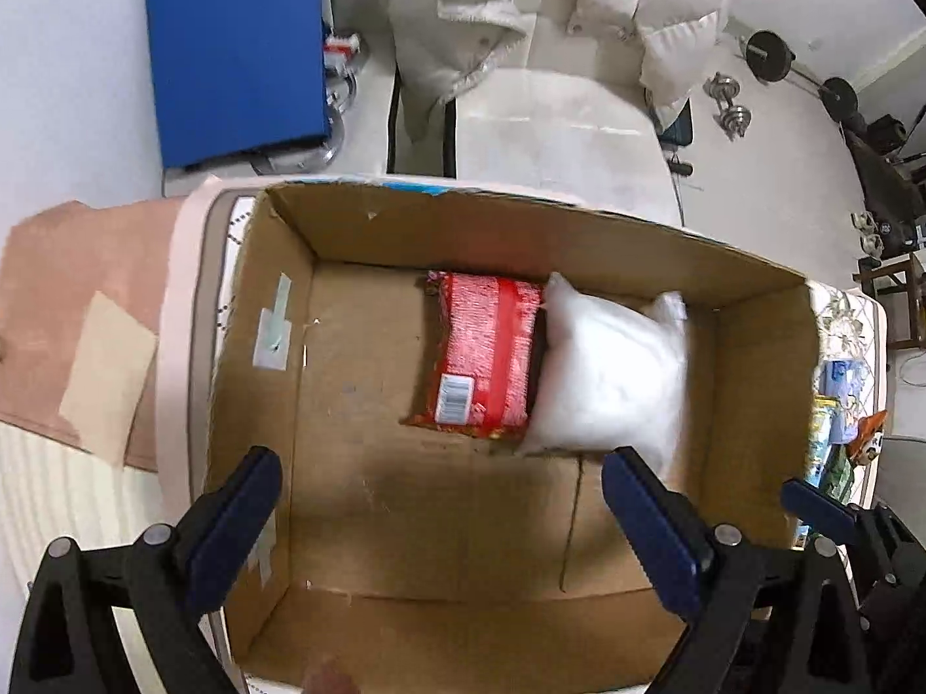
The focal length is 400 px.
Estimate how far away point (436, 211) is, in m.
0.180
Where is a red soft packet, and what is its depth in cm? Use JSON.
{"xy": [478, 386], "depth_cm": 22.9}
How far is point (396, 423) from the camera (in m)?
0.256
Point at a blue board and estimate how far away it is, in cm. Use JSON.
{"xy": [264, 91], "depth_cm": 50.0}
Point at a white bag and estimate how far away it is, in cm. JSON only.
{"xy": [613, 372], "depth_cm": 21.2}
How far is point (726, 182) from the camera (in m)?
1.107
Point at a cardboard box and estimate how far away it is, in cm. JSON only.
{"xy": [460, 569], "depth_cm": 24.9}
